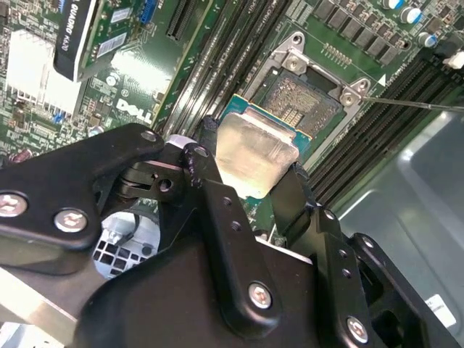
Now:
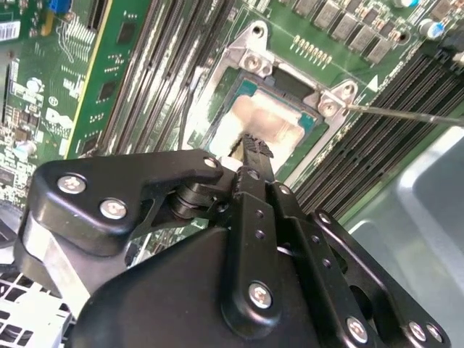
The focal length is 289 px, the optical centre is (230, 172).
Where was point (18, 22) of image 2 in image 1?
[126, 33]
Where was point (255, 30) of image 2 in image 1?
[295, 38]
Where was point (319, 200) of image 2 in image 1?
[335, 174]
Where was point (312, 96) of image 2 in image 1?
[335, 90]
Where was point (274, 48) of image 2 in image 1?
[308, 52]
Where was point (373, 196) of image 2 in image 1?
[379, 171]
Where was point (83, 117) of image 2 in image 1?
[162, 105]
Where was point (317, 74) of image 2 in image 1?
[340, 73]
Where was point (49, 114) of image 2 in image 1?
[120, 104]
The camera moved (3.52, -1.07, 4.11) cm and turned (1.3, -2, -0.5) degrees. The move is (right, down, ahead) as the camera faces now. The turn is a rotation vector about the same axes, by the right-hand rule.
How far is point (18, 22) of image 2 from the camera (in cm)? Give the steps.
Same point in image 1: (126, 33)
Lens distortion: small
With the camera's turn undone = (126, 33) rotated by (-1.3, 2, 0.5) degrees = (139, 42)
Disparity in x = 139 − 18 = 121 px
Pixels from centre = 139 − 230 = -91 px
Depth = (focal length × move right − pixels from centre × move ahead) ÷ disparity = (289 × 3.52 − (-91) × 4.11) ÷ 121 = (1017.28 − (-374.01)) ÷ 121 = 1391.29 ÷ 121 = 11.5 cm
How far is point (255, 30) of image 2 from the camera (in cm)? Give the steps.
Same point in image 1: (295, 38)
Lens distortion: small
With the camera's turn undone = (295, 38) rotated by (-1.3, 2, 0.5) degrees = (306, 45)
Disparity in x = 306 − 255 = 51 px
Pixels from centre = 306 − 230 = 76 px
Depth = (focal length × move right − pixels from centre × move ahead) ÷ disparity = (289 × 3.52 − 76 × 4.11) ÷ 51 = (1017.28 − 312.36) ÷ 51 = 704.92 ÷ 51 = 13.8 cm
